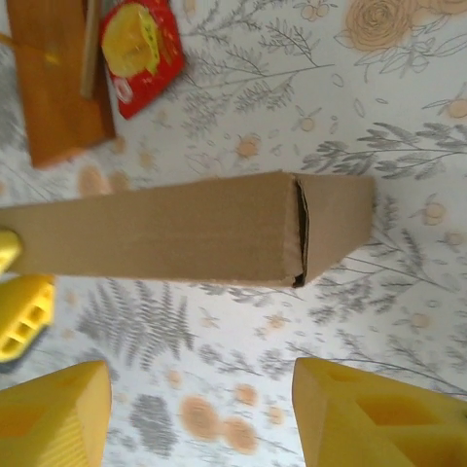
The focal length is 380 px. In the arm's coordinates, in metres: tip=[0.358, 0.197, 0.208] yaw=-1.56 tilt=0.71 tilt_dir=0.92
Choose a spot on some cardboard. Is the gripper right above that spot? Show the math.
Cardboard: pixel (273, 229)
Going straight down, the gripper lands at: (360, 277)
Gap right in the image ≈ -0.001 m
Gap up in the image ≈ 0.036 m
Image right, in the arm's axes = (cos(yaw), sin(yaw)) = (cos(-1.56), sin(-1.56)) = (0.011, -1.000)
Image up, in the arm's axes = (-sin(yaw), cos(yaw)) = (1.000, 0.011)
Move = gap right * image right + gap up * image up = -0.001 * (0.011, -1.000) + 0.036 * (1.000, 0.011) = (0.036, 0.001) m
New position = tip + move = (0.358, 0.197) + (0.036, 0.001) = (0.394, 0.198) m
Length of the move = sqrt(0.036^2 + 0.001^2) = 0.036 m
Lined up (within 0.02 m)? 0.036 >= 0.02, so no
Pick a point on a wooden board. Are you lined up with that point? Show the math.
Wooden board: pixel (65, 124)
Going straight down, the gripper lands at: (360, 277)
Gap right in the image ≈ -0.273 m
Gap up in the image ≈ 0.142 m
Image right, in the arm's axes = (cos(yaw), sin(yaw)) = (cos(-1.56), sin(-1.56)) = (0.011, -1.000)
Image up, in the arm's axes = (-sin(yaw), cos(yaw)) = (1.000, 0.011)
Move = gap right * image right + gap up * image up = -0.273 * (0.011, -1.000) + 0.142 * (1.000, 0.011) = (0.139, 0.275) m
New position = tip + move = (0.358, 0.197) + (0.139, 0.275) = (0.497, 0.472) m
Length of the move = sqrt(0.139^2 + 0.275^2) = 0.308 m
Lined up (within 0.02 m)? 0.308 >= 0.02, so no
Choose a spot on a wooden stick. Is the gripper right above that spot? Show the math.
Wooden stick: pixel (89, 75)
Going straight down, the gripper lands at: (360, 277)
Gap right in the image ≈ -0.226 m
Gap up in the image ≈ 0.176 m
Image right, in the arm's axes = (cos(yaw), sin(yaw)) = (cos(-1.56), sin(-1.56)) = (0.011, -1.000)
Image up, in the arm's axes = (-sin(yaw), cos(yaw)) = (1.000, 0.011)
Move = gap right * image right + gap up * image up = -0.226 * (0.011, -1.000) + 0.176 * (1.000, 0.011) = (0.174, 0.228) m
New position = tip + move = (0.358, 0.197) + (0.174, 0.228) = (0.532, 0.425) m
Length of the move = sqrt(0.174^2 + 0.228^2) = 0.287 m
Lined up (within 0.02 m)? 0.287 >= 0.02, so no
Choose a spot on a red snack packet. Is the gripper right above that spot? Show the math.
Red snack packet: pixel (139, 34)
Going straight down, the gripper lands at: (360, 277)
Gap right in the image ≈ -0.174 m
Gap up in the image ≈ 0.204 m
Image right, in the arm's axes = (cos(yaw), sin(yaw)) = (cos(-1.56), sin(-1.56)) = (0.011, -1.000)
Image up, in the arm's axes = (-sin(yaw), cos(yaw)) = (1.000, 0.011)
Move = gap right * image right + gap up * image up = -0.174 * (0.011, -1.000) + 0.204 * (1.000, 0.011) = (0.202, 0.176) m
New position = tip + move = (0.358, 0.197) + (0.202, 0.176) = (0.560, 0.373) m
Length of the move = sqrt(0.202^2 + 0.176^2) = 0.268 m
Lined up (within 0.02 m)? 0.268 >= 0.02, so no
